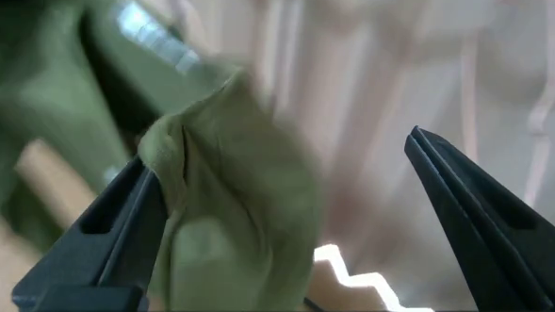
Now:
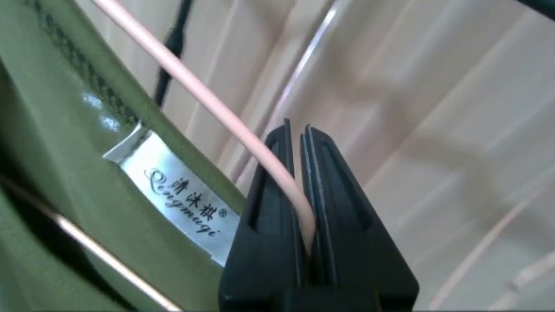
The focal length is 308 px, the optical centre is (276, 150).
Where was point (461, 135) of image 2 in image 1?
[449, 27]
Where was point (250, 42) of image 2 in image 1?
[240, 17]
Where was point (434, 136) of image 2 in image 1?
[426, 37]
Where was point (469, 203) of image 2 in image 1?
[480, 88]
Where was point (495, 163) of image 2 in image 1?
[489, 41]
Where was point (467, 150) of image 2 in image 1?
[460, 39]
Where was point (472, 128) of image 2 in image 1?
[457, 17]
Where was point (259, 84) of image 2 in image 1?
[261, 51]
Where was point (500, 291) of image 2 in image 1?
[539, 163]
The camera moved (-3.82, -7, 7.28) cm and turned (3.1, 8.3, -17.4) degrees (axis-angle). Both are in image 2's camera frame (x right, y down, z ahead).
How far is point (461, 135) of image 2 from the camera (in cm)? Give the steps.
In image 1: (449, 27)
Lens distortion: small
With the camera's turn undone = (449, 27) rotated by (-3.1, -8.3, 17.4) degrees = (416, 99)
Shift in x = 416 - 461 = -45 px
Pixels from centre = 416 - 276 = 140 px
Depth = (focal length · move right - pixels from centre · move ahead) / shift = (308 · (-3.82) - 140 · 7.28) / (-45) = (-1176.56 - 1019.2) / (-45) = -2195.76 / (-45) = 48.8 cm
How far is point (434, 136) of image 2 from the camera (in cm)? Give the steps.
In image 1: (426, 37)
Lens distortion: small
With the camera's turn undone = (426, 37) rotated by (-3.1, -8.3, 17.4) degrees = (395, 101)
Shift in x = 395 - 434 = -39 px
Pixels from centre = 395 - 276 = 119 px
Depth = (focal length · move right - pixels from centre · move ahead) / shift = (308 · (-3.82) - 119 · 7.28) / (-39) = (-1176.56 - 866.32) / (-39) = -2042.88 / (-39) = 52.4 cm
